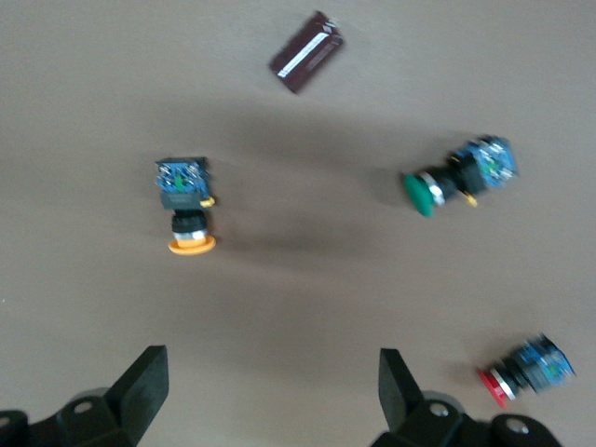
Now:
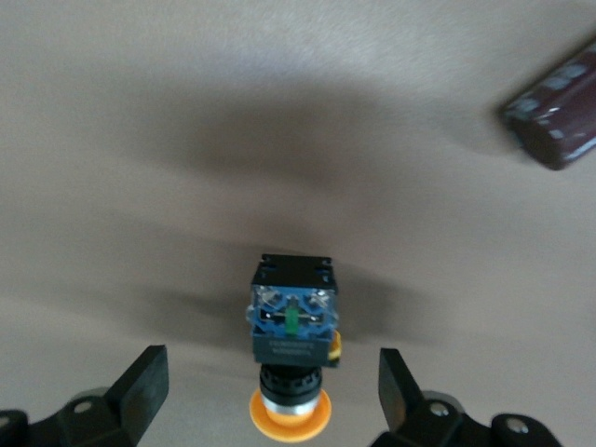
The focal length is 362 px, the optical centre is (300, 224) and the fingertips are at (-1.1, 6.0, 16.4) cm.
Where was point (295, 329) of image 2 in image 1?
[181, 188]
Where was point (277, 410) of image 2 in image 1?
[180, 237]
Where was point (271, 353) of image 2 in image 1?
[171, 202]
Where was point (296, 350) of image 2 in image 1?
[183, 199]
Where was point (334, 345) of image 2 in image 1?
[205, 198]
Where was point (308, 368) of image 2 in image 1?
[192, 210]
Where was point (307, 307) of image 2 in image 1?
[185, 175]
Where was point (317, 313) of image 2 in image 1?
[190, 178]
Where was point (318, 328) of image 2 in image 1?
[192, 186]
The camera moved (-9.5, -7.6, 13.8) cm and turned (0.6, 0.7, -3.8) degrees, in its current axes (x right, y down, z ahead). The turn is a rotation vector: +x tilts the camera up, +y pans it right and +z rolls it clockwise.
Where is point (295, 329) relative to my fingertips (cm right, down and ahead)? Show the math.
Same point in image 1: (181, 188)
Lens distortion: small
Without the rotation = (181, 188) rotated by (-0.6, -0.7, 3.8) degrees = (179, 184)
Shift in y = 184 − 329 = -145 px
Pixels from centre = 184 − 224 = -40 px
Depth = (focal length × move down − pixels from centre × move ahead) / shift = (362 × (-7.6) − (-40) × 13.8) / (-145) = (-2751.2 − (-552)) / (-145) = -2199.2 / (-145) = 15.2 cm
Right of the camera = (x − centre x) × depth / focal length = (295 − 300) × 15.2 / 362 = -0.2 cm
Down from the camera = (y − centre y) × depth / focal length = (329 − 224) × 15.2 / 362 = 4.4 cm
Offset = (right, down, depth) − fingertips = (-0.2, 4.4, 15.2) − (-1.1, 6.0, 16.4) = (0.9, -1.6, -1.2) cm
If I closed now, would that point be between the fingertips? maybe
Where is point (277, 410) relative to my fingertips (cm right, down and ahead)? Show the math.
Same point in image 1: (180, 237)
Lens distortion: small
Without the rotation = (180, 237) rotated by (-0.6, -0.7, 3.8) degrees = (174, 233)
Shift in y = 233 − 410 = -177 px
Pixels from centre = 233 − 224 = 9 px
Depth = (focal length × move down − pixels from centre × move ahead) / shift = (362 × (-7.6) − 9 × 13.8) / (-177) = (-2751.2 − 124.2) / (-177) = -2875.4 / (-177) = 16.2 cm
Right of the camera = (x − centre x) × depth / focal length = (277 − 300) × 16.2 / 362 = -1.0 cm
Down from the camera = (y − centre y) × depth / focal length = (410 − 224) × 16.2 / 362 = 8.3 cm
Offset = (right, down, depth) − fingertips = (-1.0, 8.3, 16.2) − (-1.1, 6.0, 16.4) = (0.1, 2.3, -0.2) cm
If I closed now, would that point be between the fingertips? no
